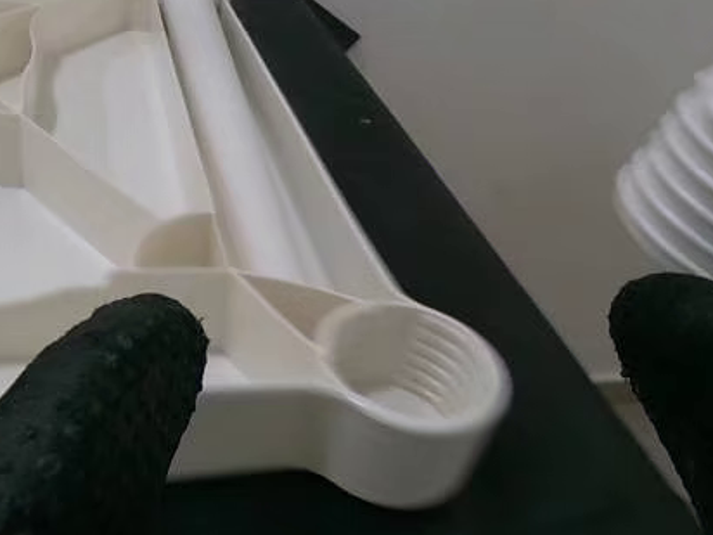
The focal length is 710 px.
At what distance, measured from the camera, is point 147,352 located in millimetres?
84

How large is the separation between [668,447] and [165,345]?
0.06m

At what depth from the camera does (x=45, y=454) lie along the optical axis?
2.48 inches

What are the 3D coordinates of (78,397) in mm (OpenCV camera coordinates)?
(-27, 13, 70)

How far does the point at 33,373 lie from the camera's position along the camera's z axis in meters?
0.08

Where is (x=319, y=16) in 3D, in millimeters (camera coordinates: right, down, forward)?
(-35, -235, 651)

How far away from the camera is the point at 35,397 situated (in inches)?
2.75

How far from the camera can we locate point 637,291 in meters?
0.10

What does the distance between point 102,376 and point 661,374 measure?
6.6 centimetres

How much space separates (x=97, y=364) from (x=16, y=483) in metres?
0.02

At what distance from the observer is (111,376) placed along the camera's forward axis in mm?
76

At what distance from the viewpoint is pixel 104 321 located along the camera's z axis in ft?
0.28

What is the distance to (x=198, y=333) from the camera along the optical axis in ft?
0.34

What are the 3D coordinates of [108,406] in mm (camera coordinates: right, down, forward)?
(-25, 14, 72)

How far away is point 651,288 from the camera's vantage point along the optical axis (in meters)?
0.09
